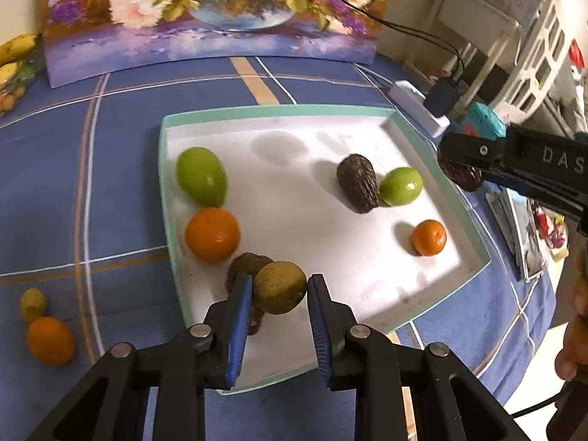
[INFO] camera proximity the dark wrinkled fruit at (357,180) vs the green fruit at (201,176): green fruit
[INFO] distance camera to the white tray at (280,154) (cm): 26
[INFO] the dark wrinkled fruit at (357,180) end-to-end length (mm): 55
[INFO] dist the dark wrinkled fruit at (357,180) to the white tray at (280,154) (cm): 8
